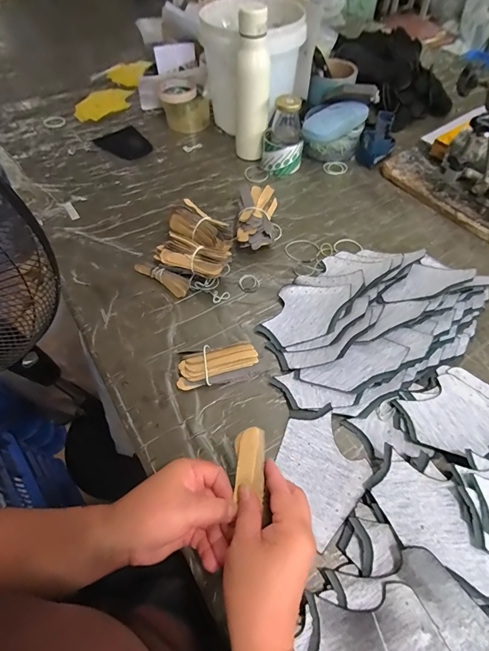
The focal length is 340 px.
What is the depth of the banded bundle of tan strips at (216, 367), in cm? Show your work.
Edge pixels: (178, 371), (258, 355)
Real size ≈ 10.8 cm
Size in pixels = √((258 - 178)² + (371 - 355)²) = 82 px
Depth = focal length × real size / size in pixels = 340 × 10.8 / 82 = 44.8 cm
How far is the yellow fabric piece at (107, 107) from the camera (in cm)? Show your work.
Edge pixels: (74, 115), (133, 91)
Real size ≈ 16.3 cm
Size in pixels = √((133 - 74)² + (115 - 91)²) = 64 px
Depth = focal length × real size / size in pixels = 340 × 16.3 / 64 = 86.6 cm
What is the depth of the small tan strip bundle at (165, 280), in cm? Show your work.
Edge pixels: (136, 264), (186, 296)
Real size ≈ 9.4 cm
Size in pixels = √((186 - 136)² + (296 - 264)²) = 59 px
Depth = focal length × real size / size in pixels = 340 × 9.4 / 59 = 54.2 cm
